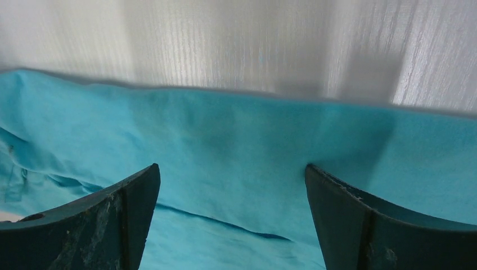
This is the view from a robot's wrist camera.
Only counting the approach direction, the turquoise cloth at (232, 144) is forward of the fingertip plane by 1.9 cm.
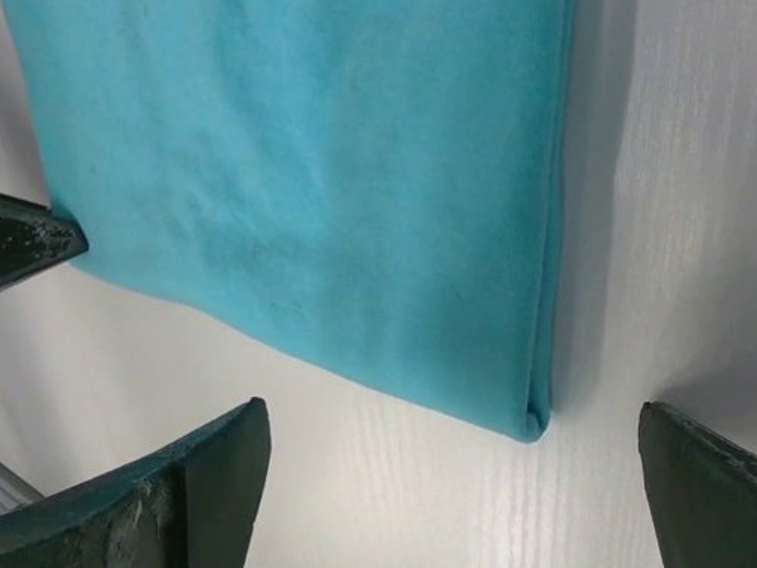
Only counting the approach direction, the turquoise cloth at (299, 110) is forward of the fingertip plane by 6.8 cm.
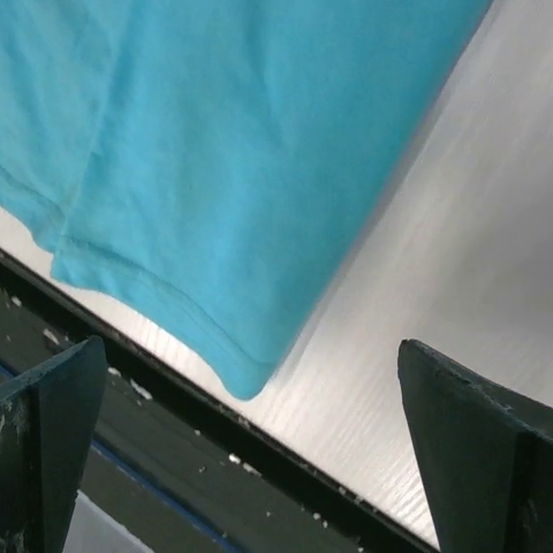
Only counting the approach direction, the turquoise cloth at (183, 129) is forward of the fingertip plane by 7.5 cm.
